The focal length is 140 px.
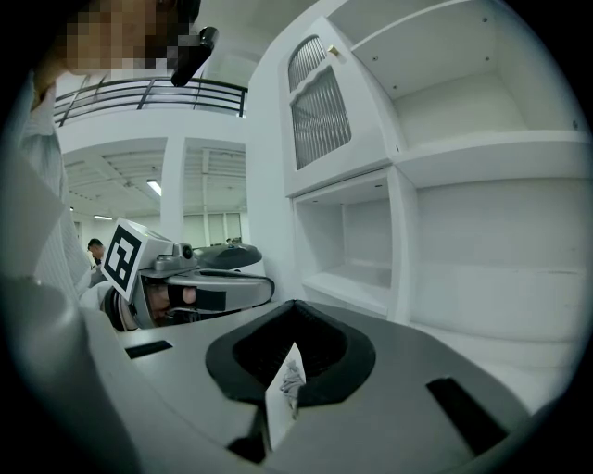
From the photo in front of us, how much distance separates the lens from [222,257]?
0.775m

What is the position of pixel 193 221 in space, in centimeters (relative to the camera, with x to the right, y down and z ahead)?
(-319.4, -39.6, 374.9)

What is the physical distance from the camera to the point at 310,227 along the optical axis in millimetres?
425

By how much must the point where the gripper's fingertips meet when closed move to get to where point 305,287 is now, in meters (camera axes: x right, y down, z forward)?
(0.032, 0.107, 0.303)

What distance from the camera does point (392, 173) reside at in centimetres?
18.2

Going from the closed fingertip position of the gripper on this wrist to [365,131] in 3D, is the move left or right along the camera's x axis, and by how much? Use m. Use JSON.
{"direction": "right", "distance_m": 0.121}

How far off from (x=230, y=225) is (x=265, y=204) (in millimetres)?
3592

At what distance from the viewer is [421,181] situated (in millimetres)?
247

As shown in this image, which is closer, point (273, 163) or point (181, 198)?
point (273, 163)

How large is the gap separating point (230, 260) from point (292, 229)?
1.871 ft

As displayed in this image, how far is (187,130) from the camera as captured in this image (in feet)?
3.626

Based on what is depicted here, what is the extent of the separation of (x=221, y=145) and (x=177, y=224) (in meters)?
1.082

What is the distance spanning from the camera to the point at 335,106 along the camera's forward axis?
22.8 cm

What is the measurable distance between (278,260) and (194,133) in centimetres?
166.3

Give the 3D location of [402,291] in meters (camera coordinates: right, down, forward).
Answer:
(0.177, 0.095, 0.194)

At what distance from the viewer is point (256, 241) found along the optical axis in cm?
140.0

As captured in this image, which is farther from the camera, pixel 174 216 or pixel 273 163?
pixel 174 216

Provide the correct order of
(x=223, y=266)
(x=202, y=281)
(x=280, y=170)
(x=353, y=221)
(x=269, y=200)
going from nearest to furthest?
(x=202, y=281), (x=353, y=221), (x=223, y=266), (x=280, y=170), (x=269, y=200)

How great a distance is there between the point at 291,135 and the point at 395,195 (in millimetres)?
331

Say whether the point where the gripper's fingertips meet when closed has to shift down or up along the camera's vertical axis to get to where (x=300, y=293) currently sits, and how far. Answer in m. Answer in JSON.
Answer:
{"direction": "down", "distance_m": 0.132}

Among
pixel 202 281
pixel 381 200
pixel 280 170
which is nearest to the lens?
pixel 202 281

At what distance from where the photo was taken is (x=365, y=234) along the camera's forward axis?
46.8 centimetres

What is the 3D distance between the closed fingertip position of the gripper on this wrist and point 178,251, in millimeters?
135

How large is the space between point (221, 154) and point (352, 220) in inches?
86.81

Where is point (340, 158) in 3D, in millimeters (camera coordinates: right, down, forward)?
(82, -143, 240)

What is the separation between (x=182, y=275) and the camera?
118mm
